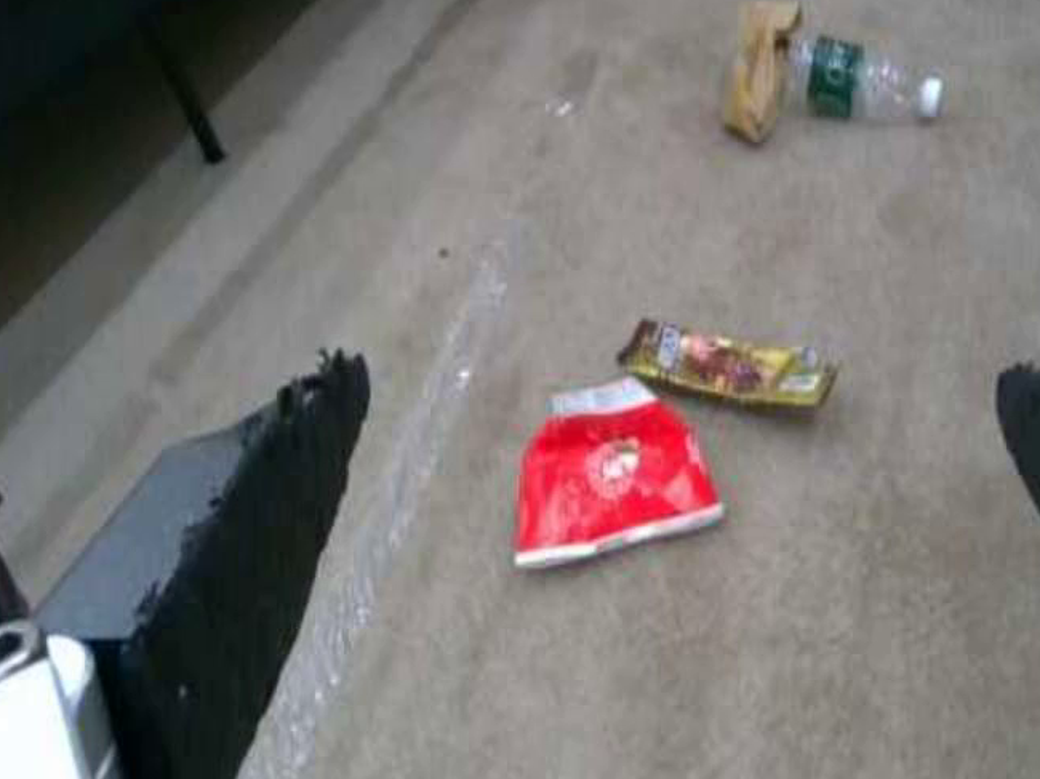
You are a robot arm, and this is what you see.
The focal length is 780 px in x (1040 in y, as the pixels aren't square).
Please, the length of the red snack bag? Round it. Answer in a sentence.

It's about 15 cm long.

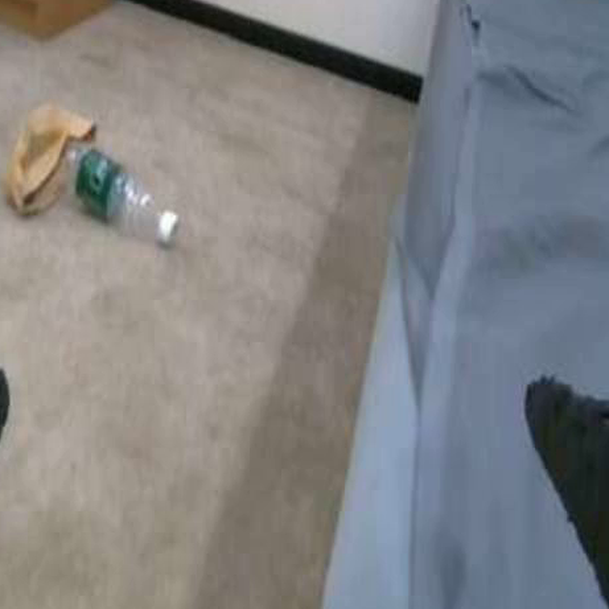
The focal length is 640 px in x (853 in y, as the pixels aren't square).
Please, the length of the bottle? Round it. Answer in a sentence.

It's about 18 cm long.

